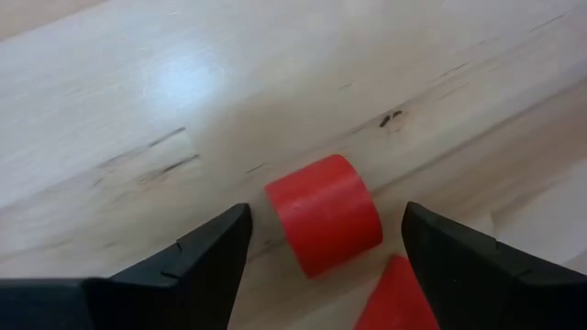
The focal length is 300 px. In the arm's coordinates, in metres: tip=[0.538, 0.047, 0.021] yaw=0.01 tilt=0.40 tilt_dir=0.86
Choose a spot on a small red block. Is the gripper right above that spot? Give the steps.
Small red block: at (323, 214)
Where the gripper would land: (323, 219)
Gap right in the picture ≈ -0.006 m
Gap up in the picture ≈ 0.006 m
Picture right, in the arm's axes = (cos(yaw), sin(yaw)) = (cos(0.01), sin(0.01)) = (1.000, 0.010)
Picture up, in the arm's axes = (-sin(yaw), cos(yaw)) = (-0.010, 1.000)
Move = gap right · picture right + gap up · picture up = -0.006 · (1.000, 0.010) + 0.006 · (-0.010, 1.000) = (-0.006, 0.006) m
Target = tip + move = (0.538, 0.047) + (-0.006, 0.006) = (0.532, 0.053) m
Distance to move = √((-0.006)² + 0.006²) = 0.008 m
Lined up (within 0.02 m)? 0.008 < 0.02, so yes
